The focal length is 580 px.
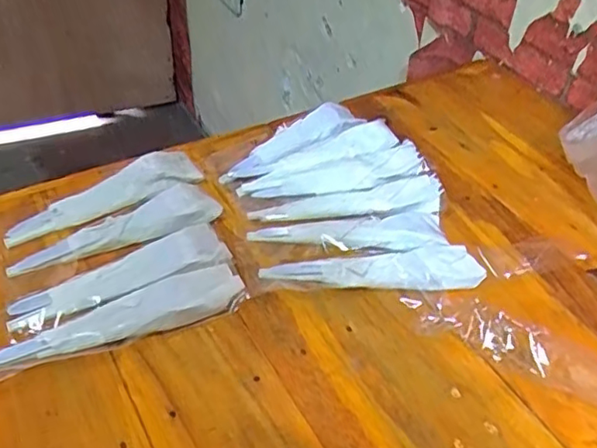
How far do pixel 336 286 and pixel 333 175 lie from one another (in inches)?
4.44

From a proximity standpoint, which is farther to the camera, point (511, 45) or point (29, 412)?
point (511, 45)

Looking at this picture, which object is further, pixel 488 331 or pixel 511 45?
pixel 511 45

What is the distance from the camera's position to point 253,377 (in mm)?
367

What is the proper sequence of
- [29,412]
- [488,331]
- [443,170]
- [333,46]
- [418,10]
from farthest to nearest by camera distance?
[333,46] → [418,10] → [443,170] → [488,331] → [29,412]

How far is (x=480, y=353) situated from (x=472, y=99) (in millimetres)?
319

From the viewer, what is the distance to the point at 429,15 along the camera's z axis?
0.736m

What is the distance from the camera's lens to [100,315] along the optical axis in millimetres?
377

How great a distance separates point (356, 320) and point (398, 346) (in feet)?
0.110

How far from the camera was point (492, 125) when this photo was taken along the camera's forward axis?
583 millimetres

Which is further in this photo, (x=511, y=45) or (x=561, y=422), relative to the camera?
(x=511, y=45)

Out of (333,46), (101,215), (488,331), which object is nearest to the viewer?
(488,331)

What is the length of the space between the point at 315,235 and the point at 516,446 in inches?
7.74

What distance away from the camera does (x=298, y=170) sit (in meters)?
0.493

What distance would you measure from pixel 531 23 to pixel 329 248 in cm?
36.5

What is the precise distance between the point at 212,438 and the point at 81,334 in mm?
108

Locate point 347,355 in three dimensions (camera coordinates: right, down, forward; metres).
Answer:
(0.033, 0.087, 0.385)

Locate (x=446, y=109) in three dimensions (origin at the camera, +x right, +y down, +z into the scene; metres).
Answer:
(0.150, -0.116, 0.591)

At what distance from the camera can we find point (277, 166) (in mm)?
495

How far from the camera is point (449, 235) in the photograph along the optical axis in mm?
458

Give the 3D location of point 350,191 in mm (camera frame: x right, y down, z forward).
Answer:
(43, -27, 480)

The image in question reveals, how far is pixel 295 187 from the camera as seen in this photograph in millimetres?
483

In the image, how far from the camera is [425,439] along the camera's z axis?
348 millimetres
